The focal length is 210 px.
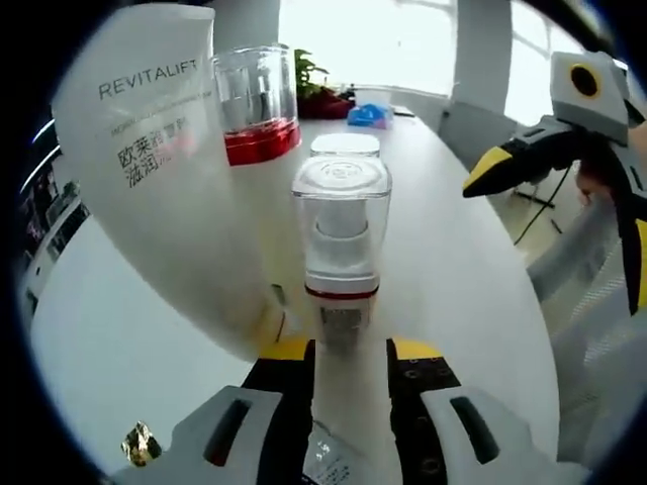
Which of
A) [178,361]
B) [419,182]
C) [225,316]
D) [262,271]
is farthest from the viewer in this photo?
[419,182]

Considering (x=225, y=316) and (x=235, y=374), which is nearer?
(x=225, y=316)

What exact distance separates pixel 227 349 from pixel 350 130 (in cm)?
63.7

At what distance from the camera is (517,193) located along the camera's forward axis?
6.310 feet

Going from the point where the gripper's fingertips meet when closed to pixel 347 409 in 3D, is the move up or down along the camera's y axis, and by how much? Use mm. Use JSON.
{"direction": "down", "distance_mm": 50}

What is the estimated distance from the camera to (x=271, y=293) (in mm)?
101

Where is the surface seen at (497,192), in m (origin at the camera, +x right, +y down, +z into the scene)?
(0.107, -0.039, 0.117)

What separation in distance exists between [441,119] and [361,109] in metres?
1.58

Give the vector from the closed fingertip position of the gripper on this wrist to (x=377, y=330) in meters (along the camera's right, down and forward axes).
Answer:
(0.027, 0.010, 0.024)

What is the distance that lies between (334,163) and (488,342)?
173 millimetres

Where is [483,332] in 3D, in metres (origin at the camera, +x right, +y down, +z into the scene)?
(0.115, 0.069, 0.140)

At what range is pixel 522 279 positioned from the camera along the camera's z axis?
0.17 metres

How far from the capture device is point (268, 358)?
8.3 centimetres

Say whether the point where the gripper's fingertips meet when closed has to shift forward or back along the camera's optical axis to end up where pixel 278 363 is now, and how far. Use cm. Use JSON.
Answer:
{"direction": "back", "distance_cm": 4.4}

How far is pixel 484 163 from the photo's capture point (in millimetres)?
116

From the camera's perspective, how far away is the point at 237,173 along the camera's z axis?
7.0 cm

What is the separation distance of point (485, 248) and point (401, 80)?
6.820ft

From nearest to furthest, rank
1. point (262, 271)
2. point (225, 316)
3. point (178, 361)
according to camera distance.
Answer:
point (225, 316)
point (262, 271)
point (178, 361)

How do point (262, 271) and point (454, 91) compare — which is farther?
point (454, 91)

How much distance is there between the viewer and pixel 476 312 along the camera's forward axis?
154 mm

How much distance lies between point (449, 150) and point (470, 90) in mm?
1744

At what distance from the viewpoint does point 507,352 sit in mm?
123

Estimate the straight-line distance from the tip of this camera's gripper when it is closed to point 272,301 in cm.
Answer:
4.7

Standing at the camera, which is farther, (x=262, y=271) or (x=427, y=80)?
(x=427, y=80)

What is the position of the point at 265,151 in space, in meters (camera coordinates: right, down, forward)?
(-0.030, -0.037, 0.072)

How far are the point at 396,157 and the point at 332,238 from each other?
16.01 inches

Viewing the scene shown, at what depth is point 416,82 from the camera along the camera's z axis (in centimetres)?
148.7
